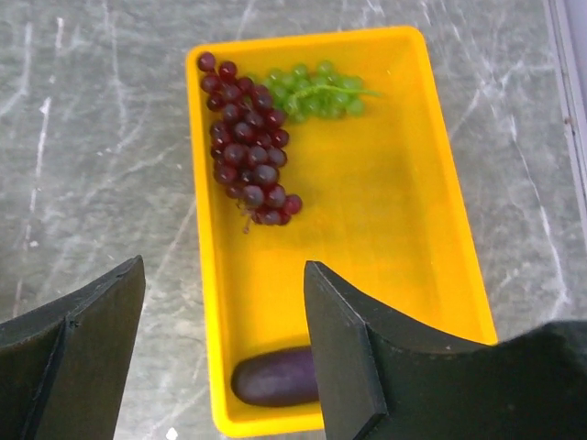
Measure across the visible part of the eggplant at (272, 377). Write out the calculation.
Actual span ≈ 4.5 cm
Endpoints: (268, 353), (278, 406)
Span in the image = √((278 - 268)² + (406 - 353)²) = 54 px
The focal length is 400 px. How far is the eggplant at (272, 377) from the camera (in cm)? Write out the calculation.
Depth = focal length × actual span / span in the image = 400 × 4.5 / 54 = 33.3 cm
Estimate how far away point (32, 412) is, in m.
0.07
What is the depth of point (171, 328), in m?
0.41
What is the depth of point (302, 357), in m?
0.36
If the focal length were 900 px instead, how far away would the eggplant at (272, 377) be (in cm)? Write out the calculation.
Depth = focal length × actual span / span in the image = 900 × 4.5 / 54 = 75.0 cm
